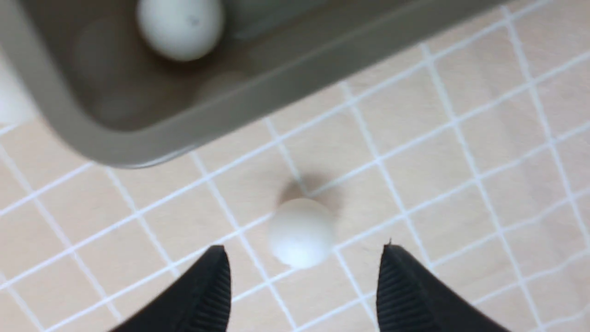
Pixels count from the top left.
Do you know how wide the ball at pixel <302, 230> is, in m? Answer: About 0.037 m, judging by the image.
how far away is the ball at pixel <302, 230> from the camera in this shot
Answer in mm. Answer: It's roughly 219 mm from the lens.
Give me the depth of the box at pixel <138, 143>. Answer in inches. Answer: Its depth is about 6.0 in.
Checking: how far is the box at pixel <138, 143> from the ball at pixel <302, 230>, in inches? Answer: Approximately 3.9 in.
